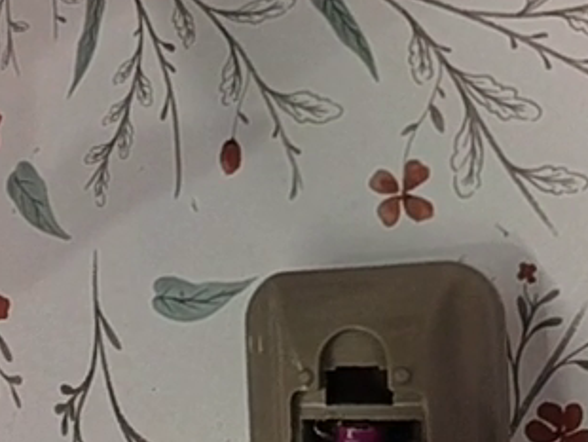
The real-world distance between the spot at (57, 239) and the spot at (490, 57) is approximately 118 millimetres.
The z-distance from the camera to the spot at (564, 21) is 124 millimetres.
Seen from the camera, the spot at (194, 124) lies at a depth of 155 millimetres.
